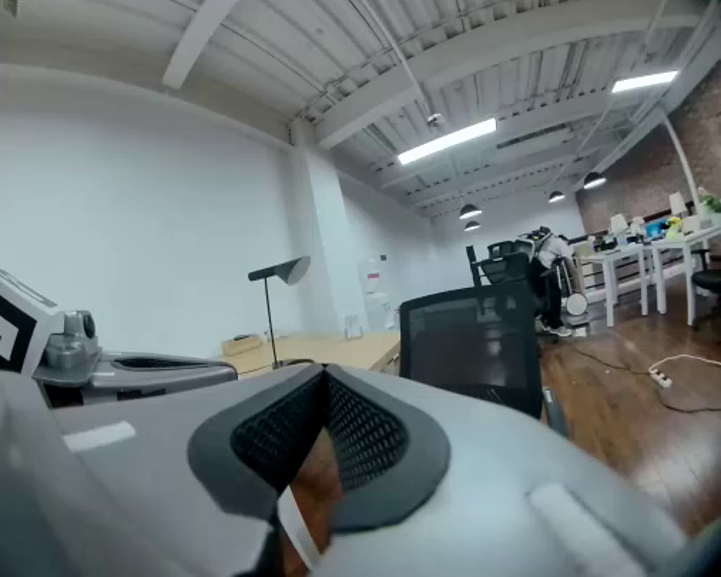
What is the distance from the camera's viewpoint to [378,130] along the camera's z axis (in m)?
2.392

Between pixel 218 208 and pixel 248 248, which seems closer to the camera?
pixel 218 208

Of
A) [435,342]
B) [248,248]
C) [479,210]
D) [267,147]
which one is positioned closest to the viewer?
[435,342]

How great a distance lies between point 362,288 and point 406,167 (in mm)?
2334

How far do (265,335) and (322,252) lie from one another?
85.7cm

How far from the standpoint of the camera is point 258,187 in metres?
1.604

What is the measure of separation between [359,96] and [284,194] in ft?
4.082

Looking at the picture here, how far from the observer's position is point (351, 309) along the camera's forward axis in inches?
81.80

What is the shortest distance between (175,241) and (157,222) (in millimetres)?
166

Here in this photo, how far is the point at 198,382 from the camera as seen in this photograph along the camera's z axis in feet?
0.372

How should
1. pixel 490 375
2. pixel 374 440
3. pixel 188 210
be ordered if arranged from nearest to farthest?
pixel 374 440 < pixel 490 375 < pixel 188 210

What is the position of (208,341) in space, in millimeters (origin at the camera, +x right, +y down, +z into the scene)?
(-949, 364, 1170)

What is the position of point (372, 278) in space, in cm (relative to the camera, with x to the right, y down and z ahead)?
(14.8, -12.0, 263.4)

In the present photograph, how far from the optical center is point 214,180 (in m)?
1.253

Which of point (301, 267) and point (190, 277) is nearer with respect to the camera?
point (301, 267)

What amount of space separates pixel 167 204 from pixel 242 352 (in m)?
1.083

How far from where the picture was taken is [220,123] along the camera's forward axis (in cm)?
124.6

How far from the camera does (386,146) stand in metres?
2.782

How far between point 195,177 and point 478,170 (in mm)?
4925

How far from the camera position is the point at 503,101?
6.713 ft

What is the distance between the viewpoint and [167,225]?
97.6cm

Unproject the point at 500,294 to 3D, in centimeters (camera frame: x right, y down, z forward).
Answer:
(47.8, 2.9, 68.9)

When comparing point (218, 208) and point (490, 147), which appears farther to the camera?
point (490, 147)
